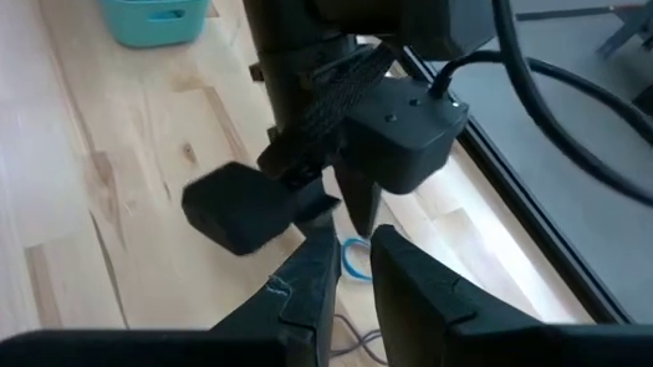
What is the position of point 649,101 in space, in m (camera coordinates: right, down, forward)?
(1.685, -0.428, 2.104)

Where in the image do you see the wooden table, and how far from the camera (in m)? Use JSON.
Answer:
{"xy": [13, 131], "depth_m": 0.305}

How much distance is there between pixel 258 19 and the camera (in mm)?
201

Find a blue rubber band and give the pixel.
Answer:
[355, 258]

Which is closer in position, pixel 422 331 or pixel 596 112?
pixel 422 331

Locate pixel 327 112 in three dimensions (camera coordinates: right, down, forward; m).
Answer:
(0.001, -0.035, 0.202)

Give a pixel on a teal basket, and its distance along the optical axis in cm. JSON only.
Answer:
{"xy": [147, 6], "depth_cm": 34.4}

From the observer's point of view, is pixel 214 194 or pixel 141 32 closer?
pixel 214 194

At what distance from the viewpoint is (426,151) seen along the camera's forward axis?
0.191 m

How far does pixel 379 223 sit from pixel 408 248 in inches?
10.76

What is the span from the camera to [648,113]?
212.7 cm

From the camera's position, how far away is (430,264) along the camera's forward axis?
8.2 cm

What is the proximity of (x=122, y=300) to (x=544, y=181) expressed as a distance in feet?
6.091

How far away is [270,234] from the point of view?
0.204m

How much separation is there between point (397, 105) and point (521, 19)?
9.133ft

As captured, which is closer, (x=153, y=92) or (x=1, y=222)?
(x=1, y=222)

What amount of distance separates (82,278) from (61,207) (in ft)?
0.190

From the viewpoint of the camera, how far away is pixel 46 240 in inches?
10.72

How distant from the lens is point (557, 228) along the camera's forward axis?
400 mm

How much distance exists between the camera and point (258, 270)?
306 millimetres
